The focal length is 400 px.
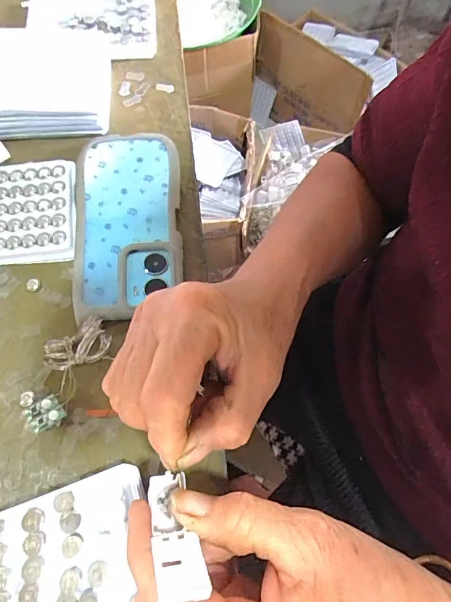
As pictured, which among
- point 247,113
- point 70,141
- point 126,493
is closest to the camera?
point 126,493

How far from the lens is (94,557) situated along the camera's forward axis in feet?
0.730

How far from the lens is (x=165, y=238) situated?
31.8 cm

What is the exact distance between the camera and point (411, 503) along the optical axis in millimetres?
339

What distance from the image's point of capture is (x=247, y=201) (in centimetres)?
79.6

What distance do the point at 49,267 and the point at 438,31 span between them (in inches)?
62.02

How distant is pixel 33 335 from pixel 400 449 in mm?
306

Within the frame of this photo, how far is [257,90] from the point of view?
3.750 feet

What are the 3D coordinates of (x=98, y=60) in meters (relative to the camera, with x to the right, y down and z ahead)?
(-0.128, -0.242, 0.403)

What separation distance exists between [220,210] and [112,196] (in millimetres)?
573

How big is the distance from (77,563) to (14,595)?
34 millimetres

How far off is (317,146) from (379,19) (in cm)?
85.7

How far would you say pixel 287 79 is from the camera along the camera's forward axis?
1.067 meters

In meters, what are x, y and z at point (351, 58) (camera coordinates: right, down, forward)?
(0.356, -0.687, 1.130)

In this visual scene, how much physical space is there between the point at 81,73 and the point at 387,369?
16.41 inches

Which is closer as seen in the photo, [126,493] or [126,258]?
[126,493]

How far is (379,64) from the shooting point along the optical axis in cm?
111.1

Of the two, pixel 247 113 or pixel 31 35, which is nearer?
pixel 31 35

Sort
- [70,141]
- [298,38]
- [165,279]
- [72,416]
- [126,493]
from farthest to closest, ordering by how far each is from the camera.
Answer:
[298,38], [70,141], [165,279], [72,416], [126,493]

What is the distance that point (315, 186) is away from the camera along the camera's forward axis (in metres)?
0.321

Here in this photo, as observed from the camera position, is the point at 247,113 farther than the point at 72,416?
Yes

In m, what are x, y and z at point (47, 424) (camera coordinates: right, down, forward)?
(-0.117, 0.082, 0.263)

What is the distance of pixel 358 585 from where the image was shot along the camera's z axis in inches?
6.03
